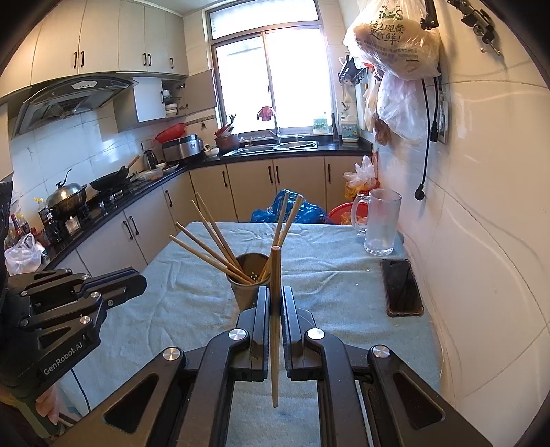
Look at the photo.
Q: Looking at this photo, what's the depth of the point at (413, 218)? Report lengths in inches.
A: 26.1 inches
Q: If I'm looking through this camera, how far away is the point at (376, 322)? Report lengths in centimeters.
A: 32.6 centimeters
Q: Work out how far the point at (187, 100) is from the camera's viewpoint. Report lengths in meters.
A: 1.744 meters
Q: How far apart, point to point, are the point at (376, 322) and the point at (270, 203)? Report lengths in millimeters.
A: 1379 millimeters
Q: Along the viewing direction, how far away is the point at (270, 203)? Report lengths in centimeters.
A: 162.5 centimeters
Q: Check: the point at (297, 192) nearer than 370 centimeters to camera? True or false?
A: true
